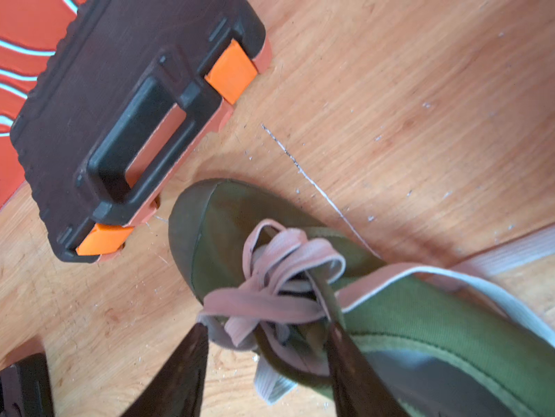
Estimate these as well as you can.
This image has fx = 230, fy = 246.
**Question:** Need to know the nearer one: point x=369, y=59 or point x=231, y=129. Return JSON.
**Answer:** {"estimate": "point x=369, y=59"}

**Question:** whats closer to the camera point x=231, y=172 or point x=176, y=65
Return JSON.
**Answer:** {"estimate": "point x=176, y=65"}

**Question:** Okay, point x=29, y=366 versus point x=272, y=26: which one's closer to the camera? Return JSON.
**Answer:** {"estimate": "point x=272, y=26"}

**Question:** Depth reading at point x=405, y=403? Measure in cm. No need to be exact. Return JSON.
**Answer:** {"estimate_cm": 11}

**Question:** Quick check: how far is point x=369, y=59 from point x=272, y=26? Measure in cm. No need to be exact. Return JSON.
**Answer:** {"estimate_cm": 10}

